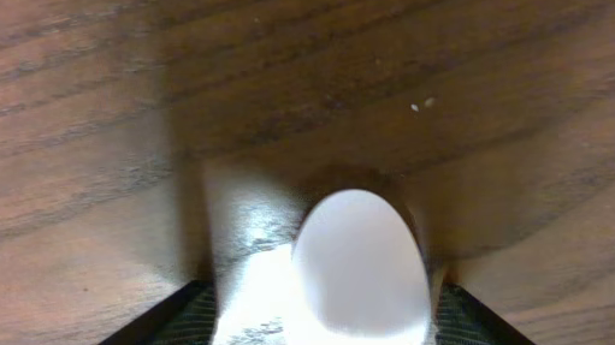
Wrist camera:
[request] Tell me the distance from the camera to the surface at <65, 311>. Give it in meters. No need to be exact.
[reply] 0.10
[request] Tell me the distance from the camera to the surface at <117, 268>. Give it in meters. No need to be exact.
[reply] 0.09
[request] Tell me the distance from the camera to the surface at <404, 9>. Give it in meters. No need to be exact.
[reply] 0.07
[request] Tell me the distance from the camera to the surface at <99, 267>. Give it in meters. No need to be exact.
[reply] 0.09
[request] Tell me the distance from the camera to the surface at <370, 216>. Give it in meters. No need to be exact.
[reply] 0.08
